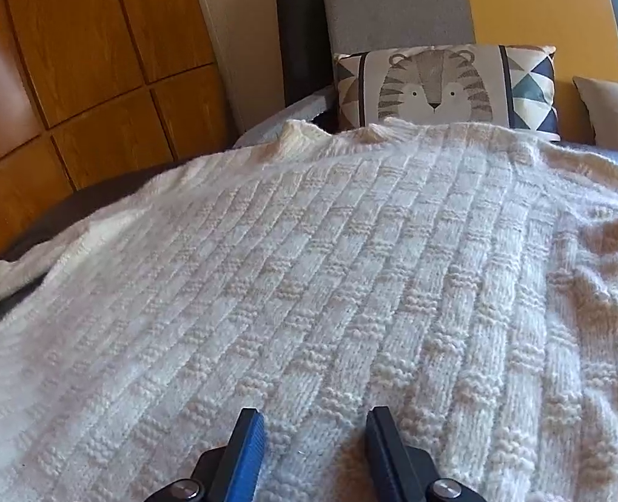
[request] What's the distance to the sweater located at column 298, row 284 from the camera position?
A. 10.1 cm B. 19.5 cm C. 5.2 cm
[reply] B
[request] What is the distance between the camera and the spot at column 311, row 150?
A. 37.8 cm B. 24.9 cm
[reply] A
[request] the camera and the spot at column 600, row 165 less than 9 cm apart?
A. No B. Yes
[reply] A
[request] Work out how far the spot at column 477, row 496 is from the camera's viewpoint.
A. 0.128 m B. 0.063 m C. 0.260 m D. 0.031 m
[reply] B
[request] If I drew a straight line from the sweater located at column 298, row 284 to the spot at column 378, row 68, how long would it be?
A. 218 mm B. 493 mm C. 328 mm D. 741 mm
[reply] D
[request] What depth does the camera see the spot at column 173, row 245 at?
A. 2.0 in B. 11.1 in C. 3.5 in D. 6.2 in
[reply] B
